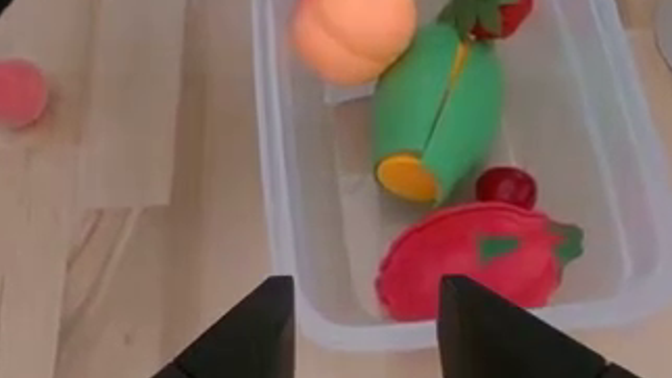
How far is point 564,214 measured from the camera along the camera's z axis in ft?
0.888

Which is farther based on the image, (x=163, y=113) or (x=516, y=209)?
(x=163, y=113)

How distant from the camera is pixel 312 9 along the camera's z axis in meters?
0.257

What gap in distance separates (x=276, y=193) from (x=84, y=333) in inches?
5.13

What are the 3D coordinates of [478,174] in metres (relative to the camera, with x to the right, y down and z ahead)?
(0.061, -0.006, 0.293)

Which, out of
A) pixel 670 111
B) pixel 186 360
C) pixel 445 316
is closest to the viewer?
pixel 186 360

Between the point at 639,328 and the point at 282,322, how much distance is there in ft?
0.754

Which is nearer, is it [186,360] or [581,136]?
[186,360]

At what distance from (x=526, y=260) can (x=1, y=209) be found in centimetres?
23.3

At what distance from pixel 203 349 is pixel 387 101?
0.671 ft

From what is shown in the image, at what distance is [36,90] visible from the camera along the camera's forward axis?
0.319 m

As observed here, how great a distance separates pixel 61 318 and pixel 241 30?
0.160 meters

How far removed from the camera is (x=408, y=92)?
0.265 metres

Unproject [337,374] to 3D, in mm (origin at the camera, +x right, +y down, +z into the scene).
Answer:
(0, 75, 273)

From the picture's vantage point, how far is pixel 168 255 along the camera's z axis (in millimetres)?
296

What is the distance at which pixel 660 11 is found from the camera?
0.319 m

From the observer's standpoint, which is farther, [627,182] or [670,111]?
[670,111]

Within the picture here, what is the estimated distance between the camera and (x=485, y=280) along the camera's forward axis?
0.235 m

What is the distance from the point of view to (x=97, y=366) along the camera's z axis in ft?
0.917

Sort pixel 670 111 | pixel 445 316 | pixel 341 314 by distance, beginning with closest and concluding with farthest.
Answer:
pixel 445 316 → pixel 341 314 → pixel 670 111

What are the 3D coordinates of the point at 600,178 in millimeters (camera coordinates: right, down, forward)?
(90, -4, 234)

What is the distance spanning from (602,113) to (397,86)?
0.256ft

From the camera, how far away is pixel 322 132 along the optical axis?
314 mm
